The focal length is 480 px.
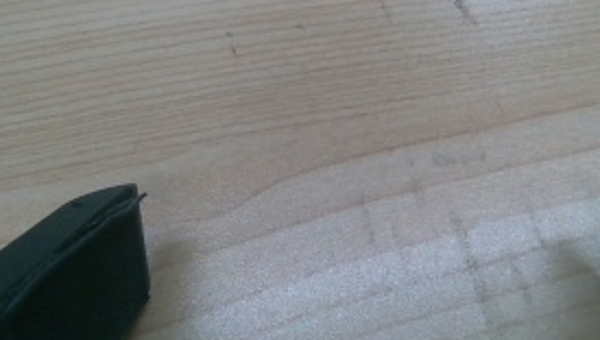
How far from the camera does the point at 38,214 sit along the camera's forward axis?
112mm

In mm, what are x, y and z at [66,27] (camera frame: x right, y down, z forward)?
(-65, -40, 136)

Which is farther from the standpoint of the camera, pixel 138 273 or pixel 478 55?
pixel 478 55

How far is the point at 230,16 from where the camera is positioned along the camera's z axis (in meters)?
0.134

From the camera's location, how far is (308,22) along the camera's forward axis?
13.2 cm

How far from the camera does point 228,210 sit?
0.362ft

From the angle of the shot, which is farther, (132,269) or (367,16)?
(367,16)

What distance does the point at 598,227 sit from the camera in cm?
10.3

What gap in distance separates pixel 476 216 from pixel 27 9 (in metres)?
0.135

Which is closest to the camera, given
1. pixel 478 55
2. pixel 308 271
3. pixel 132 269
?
pixel 132 269

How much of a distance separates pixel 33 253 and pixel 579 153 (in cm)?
11.4

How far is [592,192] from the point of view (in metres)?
0.107

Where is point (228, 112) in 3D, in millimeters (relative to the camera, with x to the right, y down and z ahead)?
(-18, -15, 121)

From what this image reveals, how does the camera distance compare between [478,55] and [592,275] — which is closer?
[592,275]

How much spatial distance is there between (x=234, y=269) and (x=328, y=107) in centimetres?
4.6

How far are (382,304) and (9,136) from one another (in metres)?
0.100

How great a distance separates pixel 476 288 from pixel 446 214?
18 millimetres

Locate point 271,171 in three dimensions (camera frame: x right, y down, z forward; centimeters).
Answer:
(-0.7, 0.0, 11.4)

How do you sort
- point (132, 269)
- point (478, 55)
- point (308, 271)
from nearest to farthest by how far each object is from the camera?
point (132, 269), point (308, 271), point (478, 55)

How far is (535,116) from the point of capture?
116mm

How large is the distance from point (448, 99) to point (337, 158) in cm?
3.3

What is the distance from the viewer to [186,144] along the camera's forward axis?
0.388 ft

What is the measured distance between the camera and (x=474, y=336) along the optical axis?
3.76 inches
